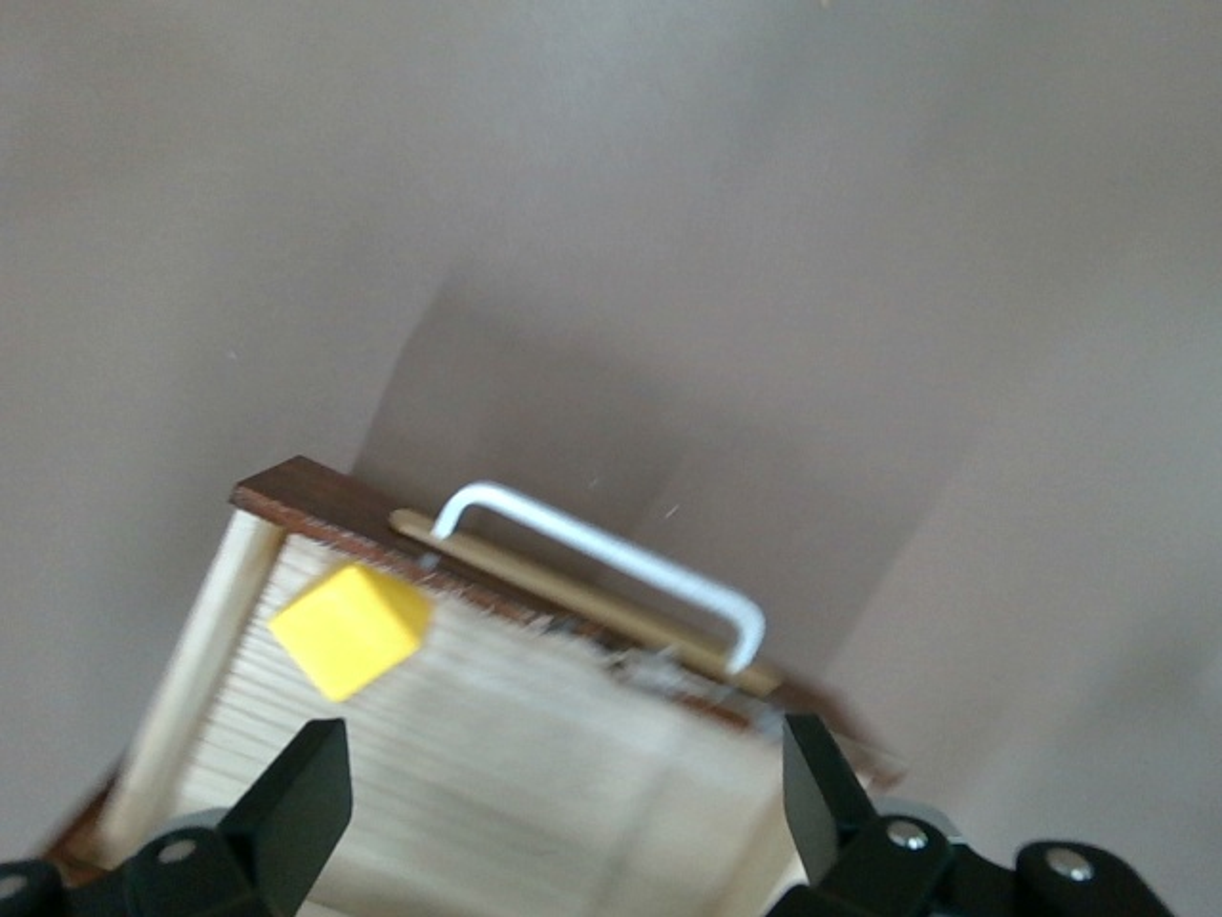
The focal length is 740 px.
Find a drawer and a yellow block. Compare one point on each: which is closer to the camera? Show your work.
Drawer: at (518, 767), depth ≈ 39.9 cm
Yellow block: at (348, 627), depth ≈ 32.5 cm
Comparison: 32.5 < 39.9
Answer: yellow block
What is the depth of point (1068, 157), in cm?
43.4
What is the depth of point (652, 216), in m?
0.43
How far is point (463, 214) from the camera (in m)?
0.43
